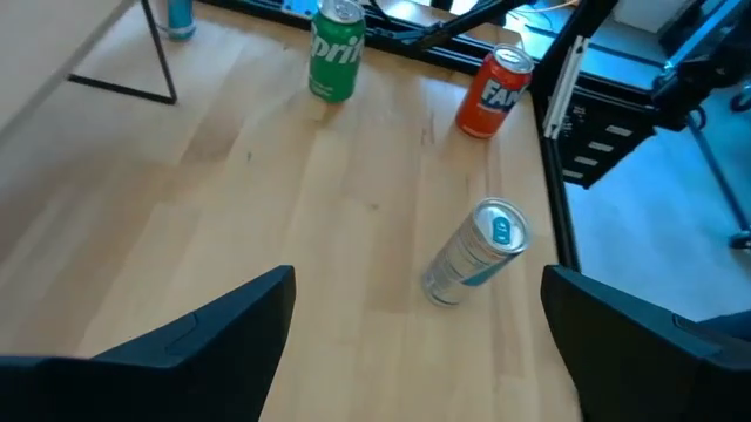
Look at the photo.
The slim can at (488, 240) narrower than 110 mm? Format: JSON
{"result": true}
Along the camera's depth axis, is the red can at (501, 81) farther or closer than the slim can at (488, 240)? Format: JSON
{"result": "farther"}
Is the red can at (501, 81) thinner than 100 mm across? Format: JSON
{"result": true}
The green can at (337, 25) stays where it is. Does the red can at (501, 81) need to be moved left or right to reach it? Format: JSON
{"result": "left"}
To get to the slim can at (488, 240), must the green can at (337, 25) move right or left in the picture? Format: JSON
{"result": "right"}
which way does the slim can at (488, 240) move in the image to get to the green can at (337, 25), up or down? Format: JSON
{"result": "up"}
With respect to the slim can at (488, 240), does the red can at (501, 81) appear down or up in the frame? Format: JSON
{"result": "up"}
